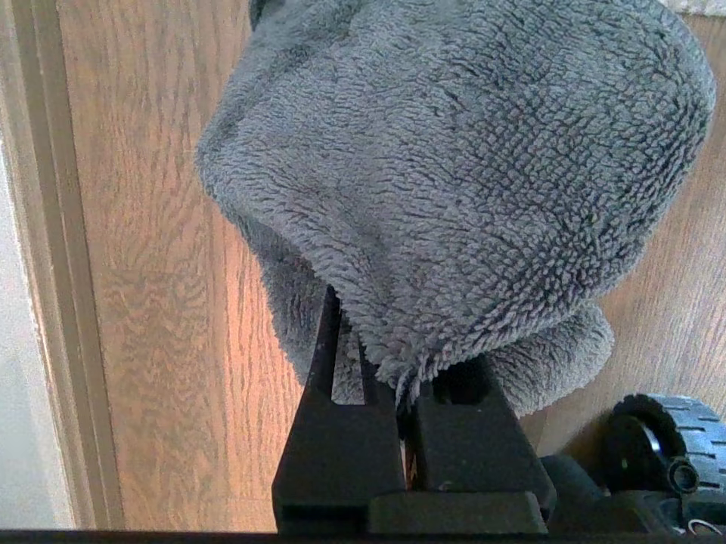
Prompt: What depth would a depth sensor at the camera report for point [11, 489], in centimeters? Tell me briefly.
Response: Depth: 46.5 centimeters.

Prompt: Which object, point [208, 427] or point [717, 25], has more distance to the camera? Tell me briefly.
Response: Looks like point [208, 427].

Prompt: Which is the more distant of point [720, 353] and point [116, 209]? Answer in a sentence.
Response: It would be point [720, 353].

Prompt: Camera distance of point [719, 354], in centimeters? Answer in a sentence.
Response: It's roughly 54.8 centimeters from the lens.

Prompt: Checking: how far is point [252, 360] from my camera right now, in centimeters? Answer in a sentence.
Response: Point [252, 360] sits about 54.6 centimeters away.

